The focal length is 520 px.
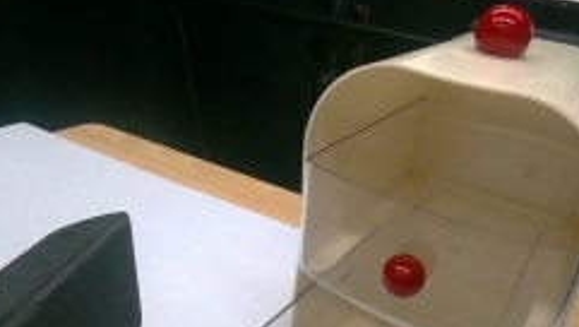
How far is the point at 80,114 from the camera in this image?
1594 mm

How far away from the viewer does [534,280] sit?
0.629 ft

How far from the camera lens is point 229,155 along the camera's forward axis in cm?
195.6

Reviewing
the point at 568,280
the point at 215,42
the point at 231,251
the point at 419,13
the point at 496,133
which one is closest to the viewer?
the point at 568,280

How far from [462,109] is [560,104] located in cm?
16.9

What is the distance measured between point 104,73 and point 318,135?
1.515m

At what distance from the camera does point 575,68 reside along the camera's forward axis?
0.244 m

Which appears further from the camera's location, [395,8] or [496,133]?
[395,8]

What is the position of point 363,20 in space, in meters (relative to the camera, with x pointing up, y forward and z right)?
(0.581, 2.156, 0.308)

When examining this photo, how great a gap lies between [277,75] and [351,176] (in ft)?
5.011

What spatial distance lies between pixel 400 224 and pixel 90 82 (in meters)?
1.540

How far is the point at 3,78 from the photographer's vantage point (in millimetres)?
1368

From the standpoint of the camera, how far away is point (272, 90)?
5.922 feet

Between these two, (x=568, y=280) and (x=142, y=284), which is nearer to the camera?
(x=568, y=280)

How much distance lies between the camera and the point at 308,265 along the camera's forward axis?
0.254 m

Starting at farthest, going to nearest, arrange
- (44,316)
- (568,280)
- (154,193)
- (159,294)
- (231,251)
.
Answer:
(154,193)
(231,251)
(159,294)
(568,280)
(44,316)

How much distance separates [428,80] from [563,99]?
15.3 centimetres

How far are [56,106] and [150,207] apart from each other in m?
1.148

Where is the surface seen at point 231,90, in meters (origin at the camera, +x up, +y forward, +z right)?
(0.253, 1.865, -0.197)

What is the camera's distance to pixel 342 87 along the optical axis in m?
0.225

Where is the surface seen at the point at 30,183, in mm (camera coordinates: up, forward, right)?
(-21, 538, -258)

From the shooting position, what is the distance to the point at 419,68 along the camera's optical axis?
7.98 inches

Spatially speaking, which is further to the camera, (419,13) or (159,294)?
(419,13)
